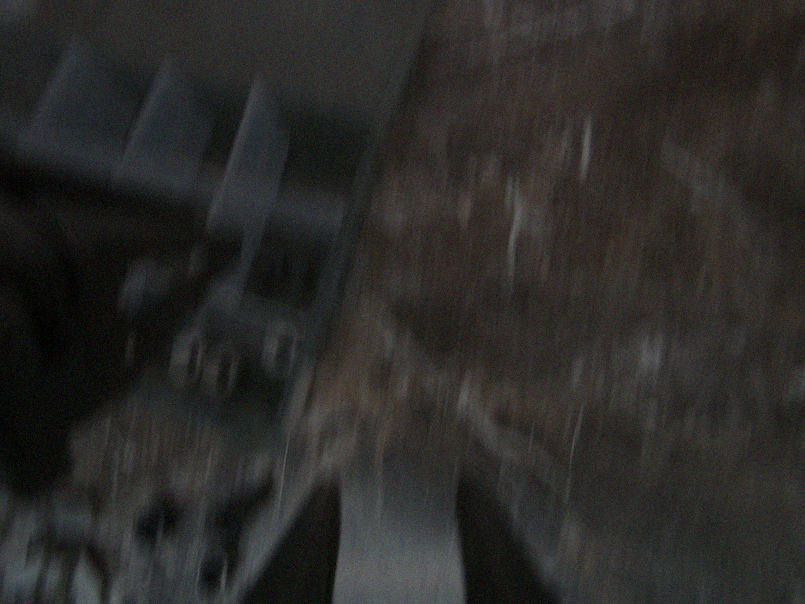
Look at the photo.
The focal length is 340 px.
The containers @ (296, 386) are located 106 millimetres from the end effector's fingertips.
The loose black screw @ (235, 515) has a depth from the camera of 203 millimetres.
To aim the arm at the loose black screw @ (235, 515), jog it 97 millimetres left and 112 millimetres down.
